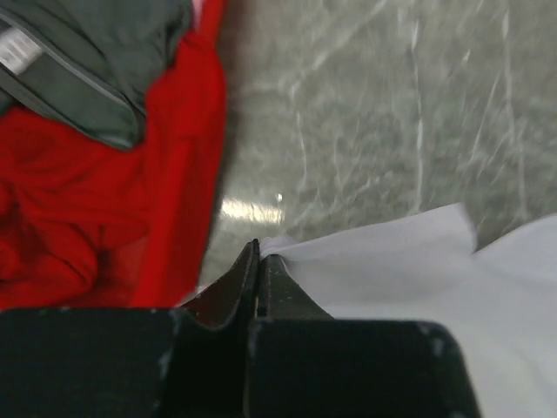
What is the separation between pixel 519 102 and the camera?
36.3 centimetres

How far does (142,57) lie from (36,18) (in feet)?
0.296

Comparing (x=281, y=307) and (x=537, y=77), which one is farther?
(x=537, y=77)

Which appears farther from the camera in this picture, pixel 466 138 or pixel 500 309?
pixel 466 138

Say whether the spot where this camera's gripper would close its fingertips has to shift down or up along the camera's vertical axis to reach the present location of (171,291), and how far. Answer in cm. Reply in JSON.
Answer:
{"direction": "down", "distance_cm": 5.2}

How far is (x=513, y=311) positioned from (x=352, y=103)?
0.254m

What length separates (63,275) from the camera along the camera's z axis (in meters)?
0.314

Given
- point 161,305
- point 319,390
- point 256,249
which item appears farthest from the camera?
point 161,305

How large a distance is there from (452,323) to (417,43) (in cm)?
29.3

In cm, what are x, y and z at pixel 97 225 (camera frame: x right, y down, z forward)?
(-17.1, 1.4, 32.2)

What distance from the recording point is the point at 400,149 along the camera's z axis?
362 mm

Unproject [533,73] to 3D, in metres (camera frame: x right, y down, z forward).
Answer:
(0.278, -0.149, 0.364)

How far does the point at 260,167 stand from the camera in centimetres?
36.3

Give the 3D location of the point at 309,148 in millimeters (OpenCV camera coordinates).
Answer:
(34, -67, 364)

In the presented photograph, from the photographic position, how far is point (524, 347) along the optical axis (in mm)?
309

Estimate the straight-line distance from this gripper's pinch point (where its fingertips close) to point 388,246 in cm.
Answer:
17.8

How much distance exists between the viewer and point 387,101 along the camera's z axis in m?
0.366

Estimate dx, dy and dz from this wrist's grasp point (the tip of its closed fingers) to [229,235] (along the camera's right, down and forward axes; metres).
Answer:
(-0.045, 0.008, 0.210)

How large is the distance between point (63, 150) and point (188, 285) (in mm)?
165

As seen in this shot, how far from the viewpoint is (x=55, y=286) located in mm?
307

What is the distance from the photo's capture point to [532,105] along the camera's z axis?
362mm

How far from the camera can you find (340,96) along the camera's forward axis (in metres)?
0.367

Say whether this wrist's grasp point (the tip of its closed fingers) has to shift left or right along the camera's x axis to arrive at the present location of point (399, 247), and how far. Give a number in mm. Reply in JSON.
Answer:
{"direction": "right", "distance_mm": 112}

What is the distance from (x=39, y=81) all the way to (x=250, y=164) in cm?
19.8

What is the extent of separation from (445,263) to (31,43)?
1.308 ft

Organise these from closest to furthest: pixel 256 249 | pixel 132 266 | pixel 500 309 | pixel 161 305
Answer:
pixel 256 249, pixel 161 305, pixel 500 309, pixel 132 266

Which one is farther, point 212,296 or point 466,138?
point 466,138
